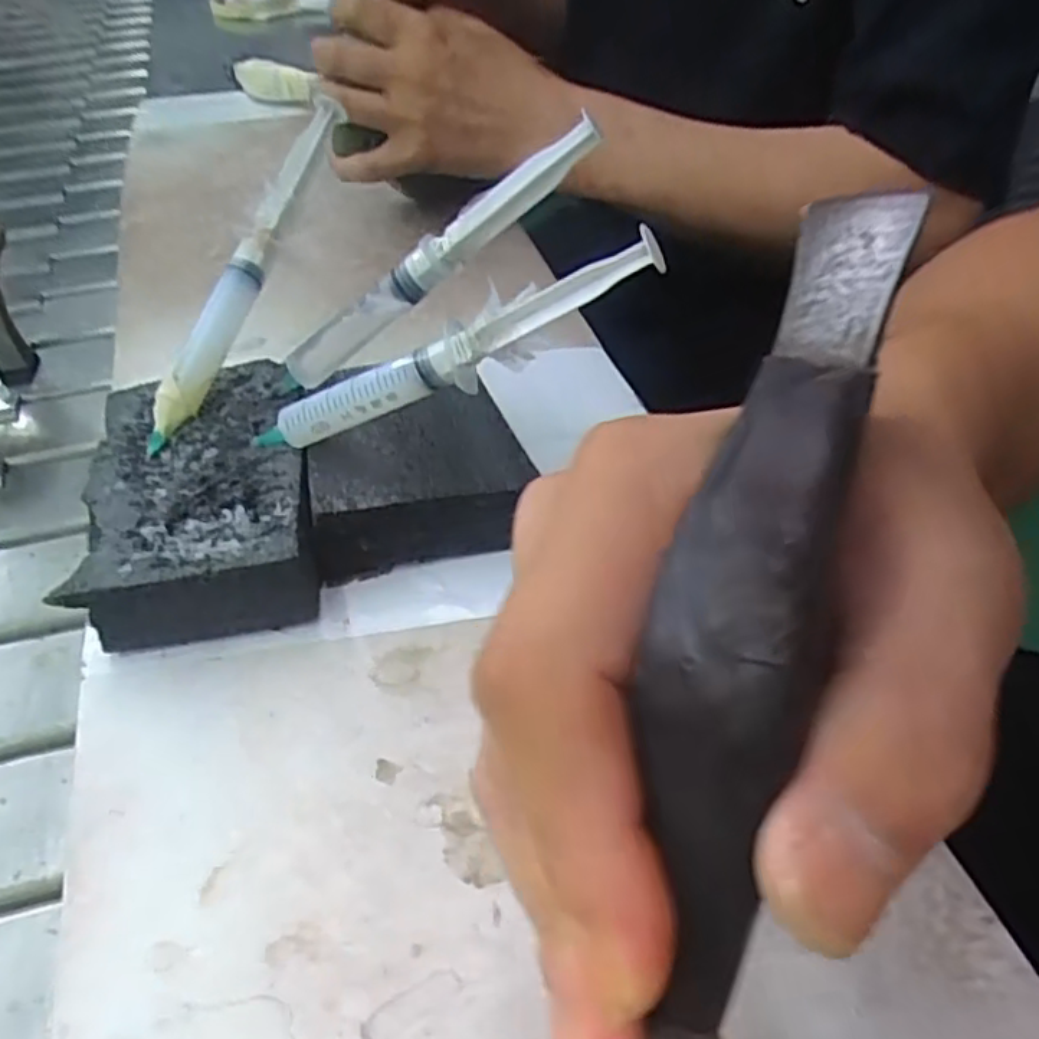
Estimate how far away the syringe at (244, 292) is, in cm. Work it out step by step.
Edges: (339, 105), (147, 455)
Real size ≈ 16.4 cm
Size in the image = √((339 - 147)² + (455 - 105)²) = 399 px
Focal length ≈ 850 px
Distance = focal length · real size / size in the image = 850 · 16.4 / 399 = 34.9 cm
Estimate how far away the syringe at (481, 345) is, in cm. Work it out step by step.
Edges: (259, 446), (659, 245)
Real size ≈ 15.8 cm
Size in the image = √((659 - 259)² + (446 - 245)²) = 448 px
Distance = focal length · real size / size in the image = 850 · 15.8 / 448 = 30.0 cm
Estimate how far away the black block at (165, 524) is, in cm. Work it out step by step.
Edges: (229, 366), (229, 636)
Real size ≈ 10.7 cm
Size in the image = 636 - 366 = 270 px
Distance = focal length · real size / size in the image = 850 · 10.7 / 270 = 33.7 cm
